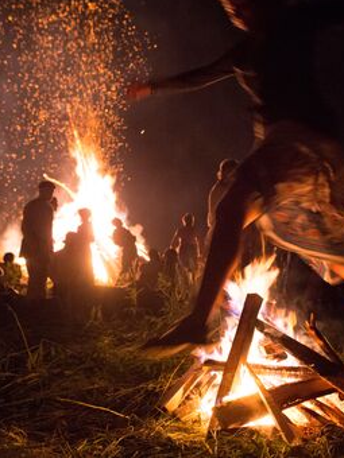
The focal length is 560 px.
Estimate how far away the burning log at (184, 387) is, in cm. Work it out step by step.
Opposite edges: (202, 363), (163, 410)
Physical span ≈ 31.7 cm
Span in the image = √((202 − 163)² + (410 − 363)²) = 61 px
Distance from the camera = focal length × physical span ÷ span in the image = 560 × 31.7 ÷ 61 = 291.0 cm
